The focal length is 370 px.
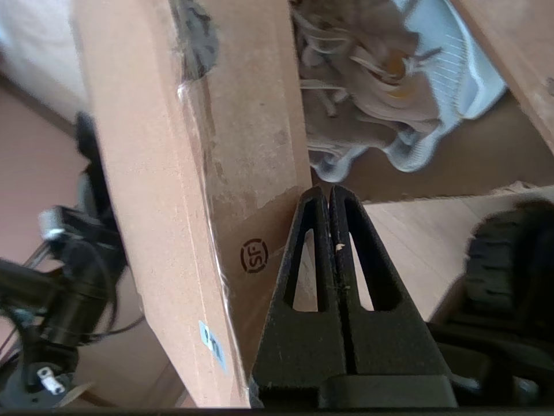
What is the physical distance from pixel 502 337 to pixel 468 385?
53 millimetres

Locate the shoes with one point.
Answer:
(388,75)

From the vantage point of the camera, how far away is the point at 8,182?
126.7 centimetres

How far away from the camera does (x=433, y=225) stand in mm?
574

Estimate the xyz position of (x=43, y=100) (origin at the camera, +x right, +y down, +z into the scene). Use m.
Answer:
(-0.817, -0.375, 1.339)

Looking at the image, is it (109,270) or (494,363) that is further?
(109,270)

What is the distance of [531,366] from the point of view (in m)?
0.278

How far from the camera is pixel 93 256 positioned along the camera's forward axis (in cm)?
44.1

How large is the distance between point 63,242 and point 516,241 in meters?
0.494

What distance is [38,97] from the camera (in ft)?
4.406

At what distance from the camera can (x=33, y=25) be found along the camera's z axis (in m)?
0.797

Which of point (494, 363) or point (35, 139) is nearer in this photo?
point (494, 363)

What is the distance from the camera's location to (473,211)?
1.578 feet

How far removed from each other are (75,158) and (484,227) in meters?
1.361

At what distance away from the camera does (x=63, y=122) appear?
1360 mm

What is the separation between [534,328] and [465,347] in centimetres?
6.2

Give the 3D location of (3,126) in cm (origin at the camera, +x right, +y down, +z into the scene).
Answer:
(-91.9, -27.4, 128.9)

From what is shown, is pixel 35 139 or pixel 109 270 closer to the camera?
pixel 109 270
